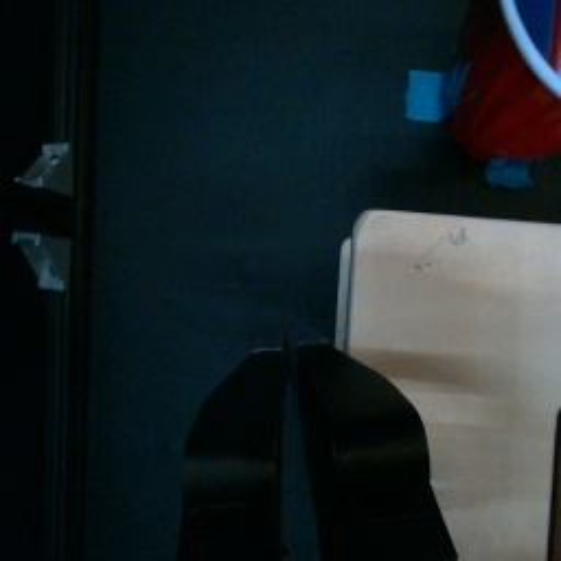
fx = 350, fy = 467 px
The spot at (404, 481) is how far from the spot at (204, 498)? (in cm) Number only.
4.1
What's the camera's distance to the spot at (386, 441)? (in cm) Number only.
7.1
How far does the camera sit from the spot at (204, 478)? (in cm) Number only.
6.9
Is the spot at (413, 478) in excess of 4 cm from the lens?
yep
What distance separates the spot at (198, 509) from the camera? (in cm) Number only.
6.9
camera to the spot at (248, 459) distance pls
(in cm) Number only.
7.0
